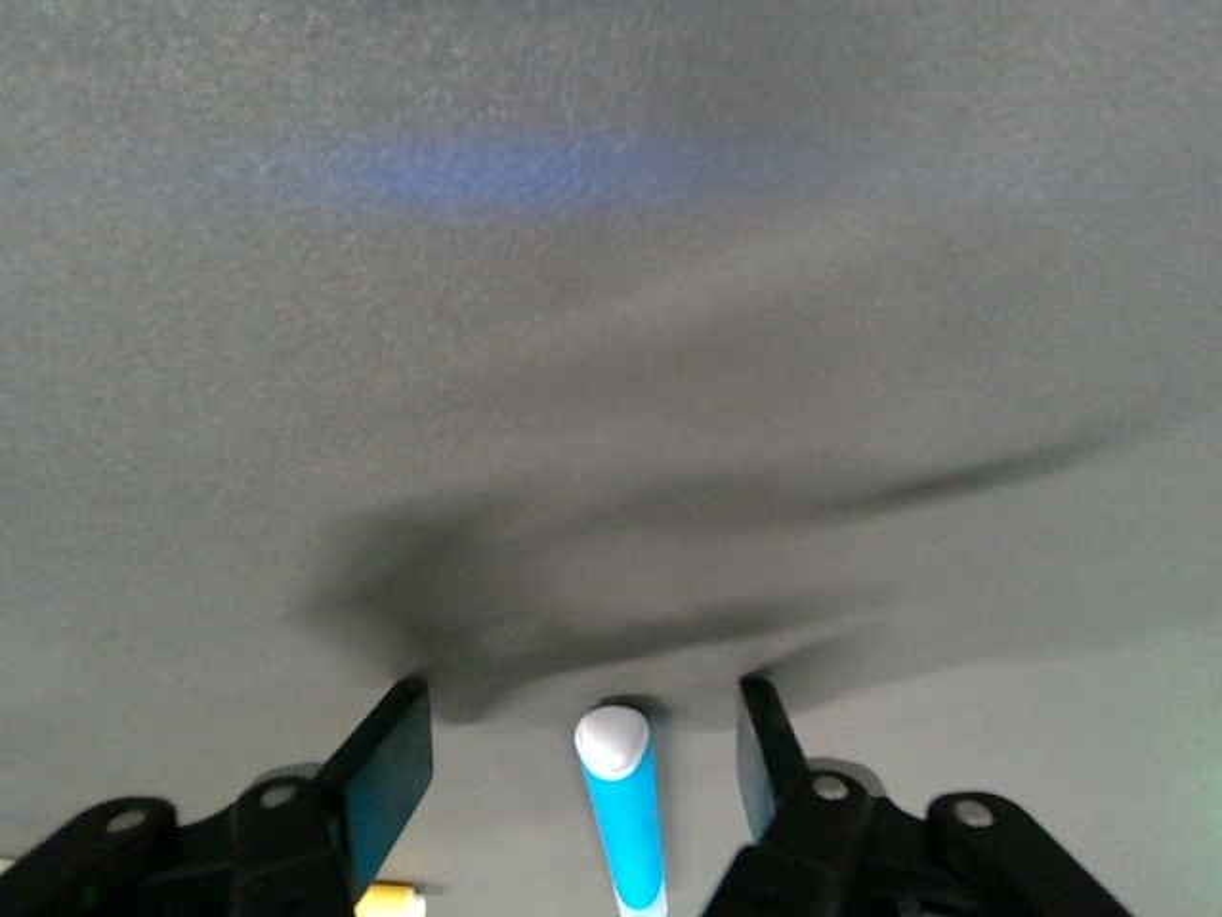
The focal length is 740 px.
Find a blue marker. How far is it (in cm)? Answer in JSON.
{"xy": [621, 801], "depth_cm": 15.3}
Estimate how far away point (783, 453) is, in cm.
10.3
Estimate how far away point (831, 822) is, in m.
0.103
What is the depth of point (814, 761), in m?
0.167
